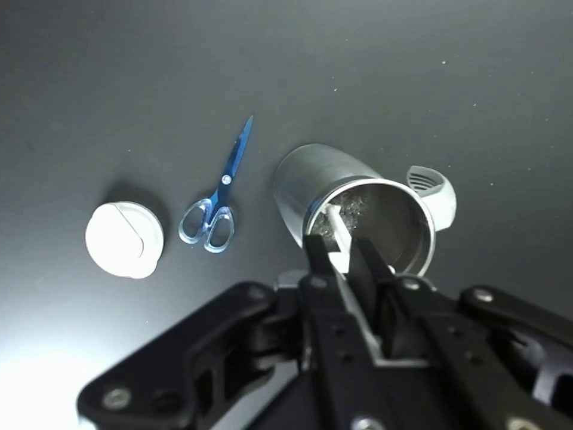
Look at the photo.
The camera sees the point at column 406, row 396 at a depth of 9 cm.
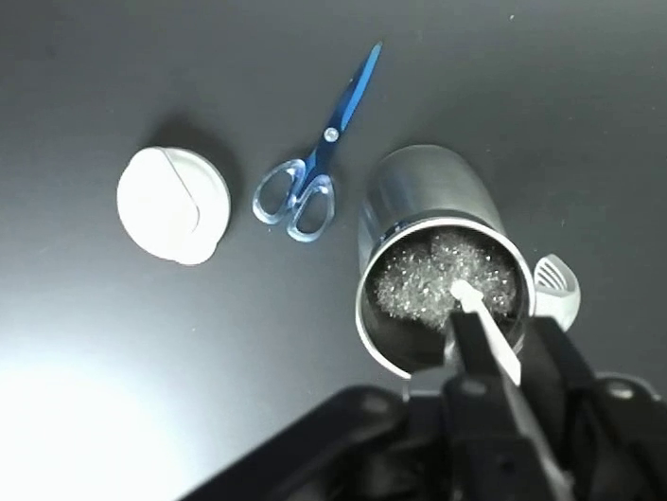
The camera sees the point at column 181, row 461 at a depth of 63 cm.
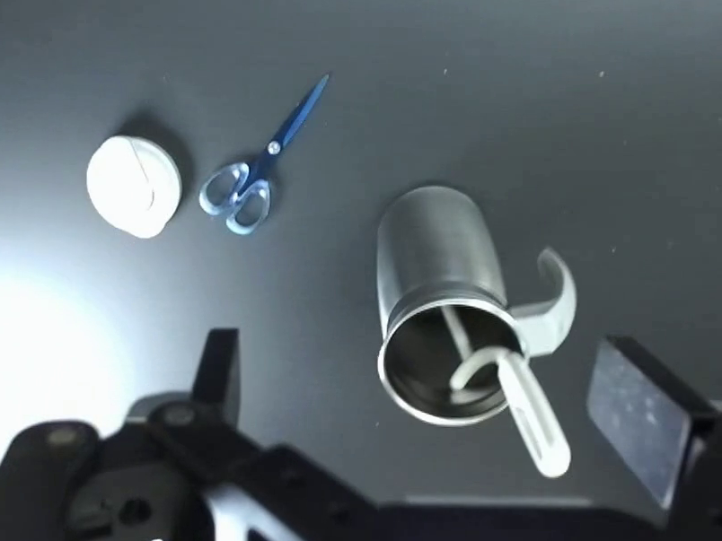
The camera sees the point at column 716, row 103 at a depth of 55 cm.
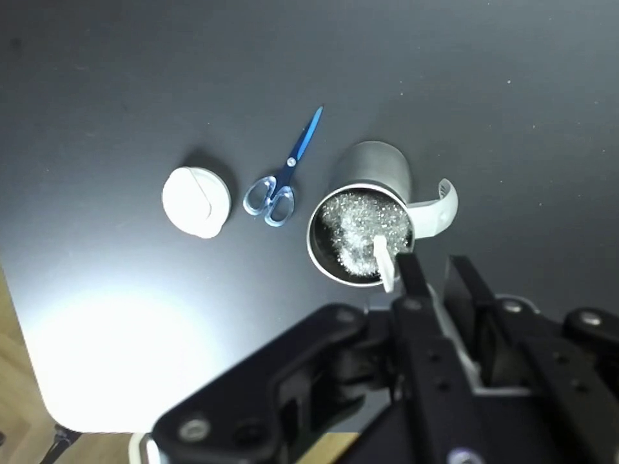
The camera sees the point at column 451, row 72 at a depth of 53 cm.
